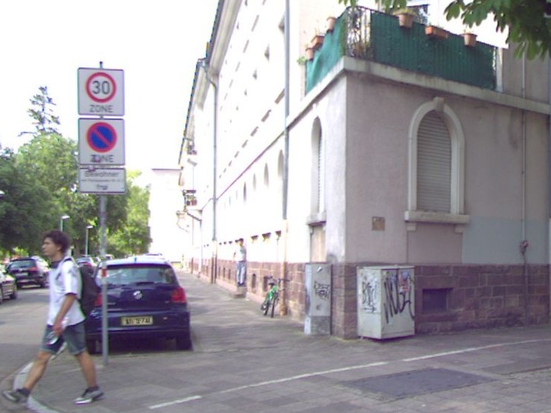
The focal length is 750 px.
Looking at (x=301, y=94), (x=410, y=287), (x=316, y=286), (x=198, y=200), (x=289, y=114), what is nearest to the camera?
(x=410, y=287)

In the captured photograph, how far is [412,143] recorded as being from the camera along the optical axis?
11957 millimetres

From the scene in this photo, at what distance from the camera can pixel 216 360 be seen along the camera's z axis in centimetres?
961

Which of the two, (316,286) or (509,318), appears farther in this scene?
(509,318)

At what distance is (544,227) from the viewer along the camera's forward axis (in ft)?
46.3

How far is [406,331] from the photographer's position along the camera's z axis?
10921mm

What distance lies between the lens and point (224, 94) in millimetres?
32816

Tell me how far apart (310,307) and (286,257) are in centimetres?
412

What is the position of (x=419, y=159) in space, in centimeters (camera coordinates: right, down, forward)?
(239, -74, 1217)

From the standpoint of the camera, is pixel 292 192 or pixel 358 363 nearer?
pixel 358 363

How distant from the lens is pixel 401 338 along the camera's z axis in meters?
10.9

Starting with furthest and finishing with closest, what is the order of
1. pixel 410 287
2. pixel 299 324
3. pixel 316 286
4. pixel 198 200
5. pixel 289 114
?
pixel 198 200
pixel 289 114
pixel 299 324
pixel 316 286
pixel 410 287

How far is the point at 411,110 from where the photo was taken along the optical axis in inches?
473

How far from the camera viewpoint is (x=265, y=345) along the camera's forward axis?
10.6 meters

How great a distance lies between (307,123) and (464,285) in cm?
429

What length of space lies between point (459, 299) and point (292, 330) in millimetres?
2914

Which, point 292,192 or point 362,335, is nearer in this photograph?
point 362,335

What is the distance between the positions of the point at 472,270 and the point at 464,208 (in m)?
1.05

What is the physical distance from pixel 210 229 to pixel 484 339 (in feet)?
90.7

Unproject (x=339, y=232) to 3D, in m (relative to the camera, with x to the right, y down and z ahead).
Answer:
(1.03, 0.39, 11.68)

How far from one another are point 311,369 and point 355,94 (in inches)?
173

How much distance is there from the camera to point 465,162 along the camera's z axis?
12694 mm

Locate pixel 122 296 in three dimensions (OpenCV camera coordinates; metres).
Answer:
(-2.28, 1.32, 11.48)
